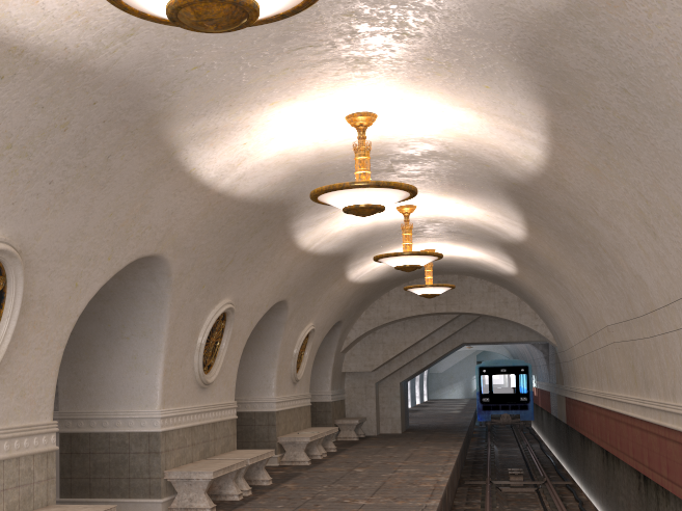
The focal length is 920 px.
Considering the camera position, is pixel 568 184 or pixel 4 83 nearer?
pixel 4 83

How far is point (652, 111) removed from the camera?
5.77 m

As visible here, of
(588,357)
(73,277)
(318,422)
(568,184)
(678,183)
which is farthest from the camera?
(318,422)

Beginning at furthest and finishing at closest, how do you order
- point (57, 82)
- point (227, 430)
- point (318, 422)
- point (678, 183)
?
point (318, 422) > point (227, 430) > point (678, 183) > point (57, 82)

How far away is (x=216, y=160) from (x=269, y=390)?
8.56 meters

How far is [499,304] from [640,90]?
17184mm

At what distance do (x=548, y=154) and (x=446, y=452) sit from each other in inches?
445

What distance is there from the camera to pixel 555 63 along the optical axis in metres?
6.19

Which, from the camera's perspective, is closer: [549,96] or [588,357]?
[549,96]

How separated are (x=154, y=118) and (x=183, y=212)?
6.95ft

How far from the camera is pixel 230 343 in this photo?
1328 centimetres

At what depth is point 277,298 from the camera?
14.8 metres

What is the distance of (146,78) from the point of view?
21.4 ft

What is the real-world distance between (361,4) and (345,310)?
14784 mm

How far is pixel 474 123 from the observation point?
8551 millimetres

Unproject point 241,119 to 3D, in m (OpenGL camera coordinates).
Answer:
(-0.87, 1.18, -8.07)

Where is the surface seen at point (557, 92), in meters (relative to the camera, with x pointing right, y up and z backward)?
(1.53, 1.14, -6.70)

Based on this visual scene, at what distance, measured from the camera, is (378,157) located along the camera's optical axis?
1044 cm

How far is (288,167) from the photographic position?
9.95m

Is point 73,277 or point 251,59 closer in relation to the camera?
point 251,59

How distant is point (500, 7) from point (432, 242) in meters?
11.6

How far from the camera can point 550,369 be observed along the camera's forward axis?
1101 inches

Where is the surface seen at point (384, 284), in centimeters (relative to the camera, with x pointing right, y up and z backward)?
(100, -67, -2151)
